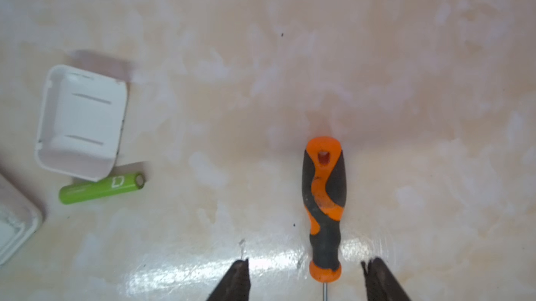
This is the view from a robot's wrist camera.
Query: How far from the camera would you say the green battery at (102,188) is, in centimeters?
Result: Roughly 14.5 cm.
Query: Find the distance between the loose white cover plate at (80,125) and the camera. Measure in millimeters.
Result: Approximately 145 mm.
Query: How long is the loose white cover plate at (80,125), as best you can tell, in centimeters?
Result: It comes to about 5.6 cm.
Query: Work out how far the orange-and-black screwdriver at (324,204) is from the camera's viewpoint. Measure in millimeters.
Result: Looks like 138 mm.
